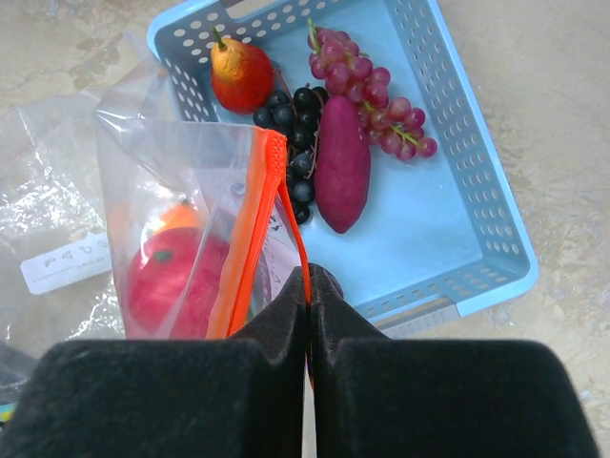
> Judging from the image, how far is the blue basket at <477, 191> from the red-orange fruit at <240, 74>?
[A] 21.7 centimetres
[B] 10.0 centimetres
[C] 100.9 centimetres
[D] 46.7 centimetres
[A]
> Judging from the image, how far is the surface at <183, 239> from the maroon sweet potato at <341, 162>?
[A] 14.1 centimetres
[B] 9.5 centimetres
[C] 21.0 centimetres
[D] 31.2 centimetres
[A]
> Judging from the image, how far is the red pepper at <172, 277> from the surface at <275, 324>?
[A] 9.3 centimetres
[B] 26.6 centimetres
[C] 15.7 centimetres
[C]
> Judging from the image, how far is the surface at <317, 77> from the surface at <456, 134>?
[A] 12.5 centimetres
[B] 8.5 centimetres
[A]
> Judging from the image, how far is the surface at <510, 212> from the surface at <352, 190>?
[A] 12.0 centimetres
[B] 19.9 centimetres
[A]
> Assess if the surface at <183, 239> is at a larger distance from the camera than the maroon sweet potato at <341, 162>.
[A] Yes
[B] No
[B]
